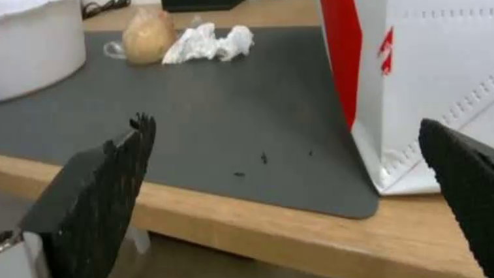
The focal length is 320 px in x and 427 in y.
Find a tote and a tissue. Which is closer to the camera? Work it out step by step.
Tote: at (470, 23), depth ≈ 18.6 cm
Tissue: at (209, 44), depth ≈ 50.4 cm
Comparison: 18.6 < 50.4
Answer: tote
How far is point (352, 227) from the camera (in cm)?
21.8
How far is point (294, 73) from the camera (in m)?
0.44
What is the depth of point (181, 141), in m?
0.34
